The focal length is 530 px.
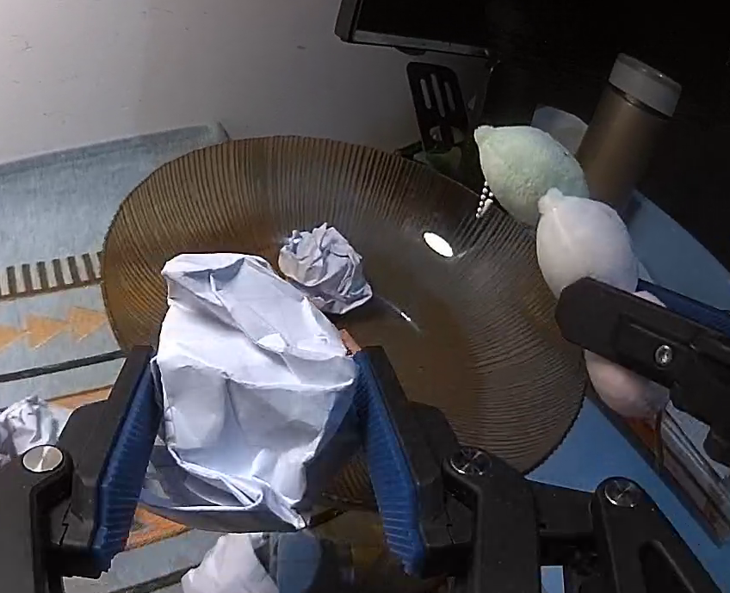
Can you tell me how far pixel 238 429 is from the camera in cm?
10.1

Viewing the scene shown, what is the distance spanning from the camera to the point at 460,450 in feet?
0.279

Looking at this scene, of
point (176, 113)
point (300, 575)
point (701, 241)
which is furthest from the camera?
point (701, 241)

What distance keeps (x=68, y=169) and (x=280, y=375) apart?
322 millimetres

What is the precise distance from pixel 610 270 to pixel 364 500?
11.1 cm

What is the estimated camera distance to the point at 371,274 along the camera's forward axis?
0.378m

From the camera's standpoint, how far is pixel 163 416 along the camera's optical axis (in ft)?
0.327

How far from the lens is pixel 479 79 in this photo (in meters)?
0.500

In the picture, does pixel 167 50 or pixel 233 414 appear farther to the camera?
pixel 167 50

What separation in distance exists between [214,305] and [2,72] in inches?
11.47

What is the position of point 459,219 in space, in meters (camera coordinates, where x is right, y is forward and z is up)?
(0.068, 0.371, 0.053)

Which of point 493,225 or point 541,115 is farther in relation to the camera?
point 541,115

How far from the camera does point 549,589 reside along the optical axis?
244 millimetres

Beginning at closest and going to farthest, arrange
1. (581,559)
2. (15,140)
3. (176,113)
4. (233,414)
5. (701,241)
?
(581,559) < (233,414) < (15,140) < (176,113) < (701,241)

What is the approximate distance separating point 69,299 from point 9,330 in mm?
43

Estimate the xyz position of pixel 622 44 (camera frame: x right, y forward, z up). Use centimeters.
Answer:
(26.1, 42.4, 22.4)

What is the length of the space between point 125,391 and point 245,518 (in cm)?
3.6

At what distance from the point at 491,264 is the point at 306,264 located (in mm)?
129

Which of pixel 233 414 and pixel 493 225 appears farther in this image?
pixel 493 225

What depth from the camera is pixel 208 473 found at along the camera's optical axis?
97 millimetres

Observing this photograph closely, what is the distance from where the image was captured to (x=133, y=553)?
197 mm

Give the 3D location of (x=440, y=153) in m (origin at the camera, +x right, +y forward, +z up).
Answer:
(0.070, 0.456, 0.124)

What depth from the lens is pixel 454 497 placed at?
0.260ft
